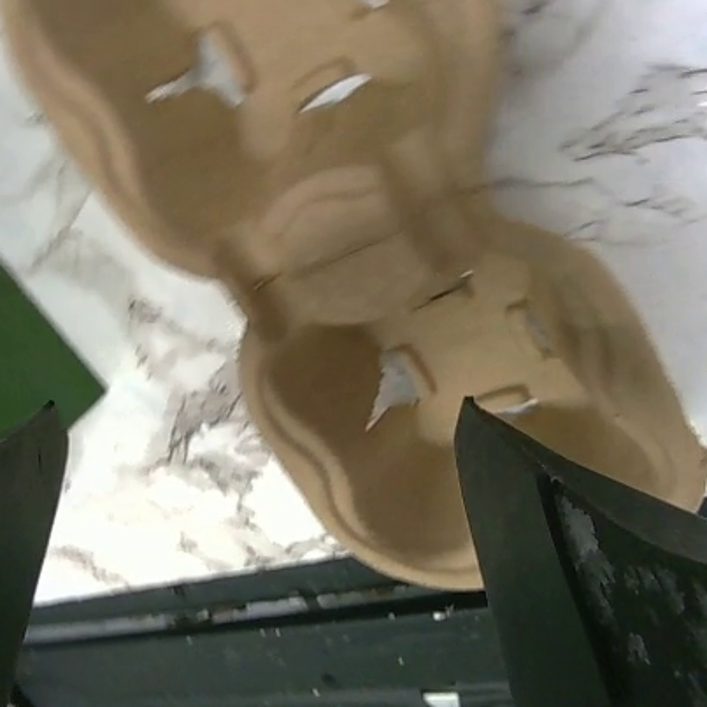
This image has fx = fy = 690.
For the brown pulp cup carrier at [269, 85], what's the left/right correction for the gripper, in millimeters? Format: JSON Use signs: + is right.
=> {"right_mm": 2}
